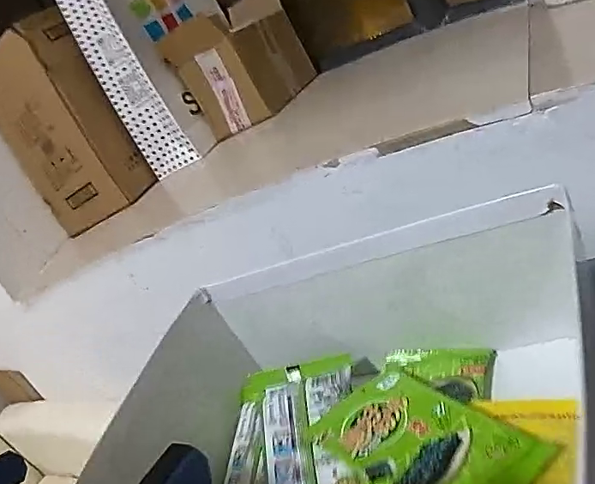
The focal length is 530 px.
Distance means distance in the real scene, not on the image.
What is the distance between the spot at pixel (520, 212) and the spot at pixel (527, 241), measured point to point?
20mm

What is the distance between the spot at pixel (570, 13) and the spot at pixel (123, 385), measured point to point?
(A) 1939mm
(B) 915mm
B

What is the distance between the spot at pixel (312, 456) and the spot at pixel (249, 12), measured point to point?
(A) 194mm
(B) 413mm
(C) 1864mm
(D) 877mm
D

